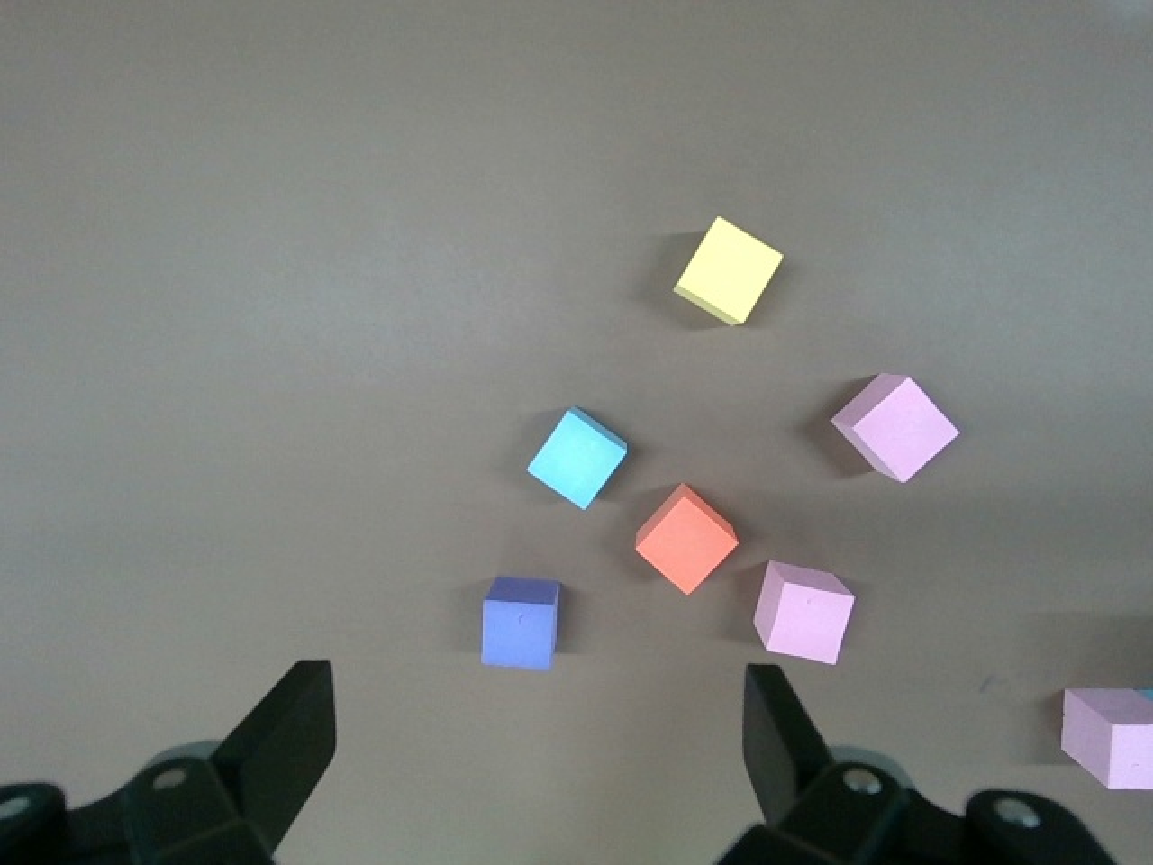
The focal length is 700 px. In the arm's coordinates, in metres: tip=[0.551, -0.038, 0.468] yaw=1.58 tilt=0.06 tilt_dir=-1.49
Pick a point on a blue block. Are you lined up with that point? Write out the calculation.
Blue block: at (582, 451)
Going straight down, the gripper lands at: (599, 469)
Gap right in the image: about -0.014 m
Gap up in the image: about 0.015 m
Image right, in the arm's axes = (cos(yaw), sin(yaw)) = (cos(1.58), sin(1.58)) = (-0.009, 1.000)
Image up, in the arm's axes = (-sin(yaw), cos(yaw)) = (-1.000, -0.009)
Move = gap right * image right + gap up * image up = -0.014 * (-0.009, 1.000) + 0.015 * (-1.000, -0.009) = (-0.015, -0.014) m
New position = tip + move = (0.551, -0.038) + (-0.015, -0.014) = (0.536, -0.052) m
Distance to move = sqrt((-0.015)^2 + (-0.014)^2) = 0.021 m
Lined up (within 0.02 m)? 0.021 >= 0.02, so no
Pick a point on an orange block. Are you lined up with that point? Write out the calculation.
Orange block: at (687, 539)
Going straight down, the gripper lands at: (599, 469)
Gap right in the image: about 0.071 m
Gap up in the image: about -0.059 m
Image right, in the arm's axes = (cos(yaw), sin(yaw)) = (cos(1.58), sin(1.58)) = (-0.009, 1.000)
Image up, in the arm's axes = (-sin(yaw), cos(yaw)) = (-1.000, -0.009)
Move = gap right * image right + gap up * image up = 0.071 * (-0.009, 1.000) + (-0.059) * (-1.000, -0.009) = (0.058, 0.072) m
New position = tip + move = (0.551, -0.038) + (0.058, 0.072) = (0.609, 0.034) m
Distance to move = sqrt(0.058^2 + 0.072^2) = 0.092 m
Lined up (within 0.02 m)? 0.092 >= 0.02, so no
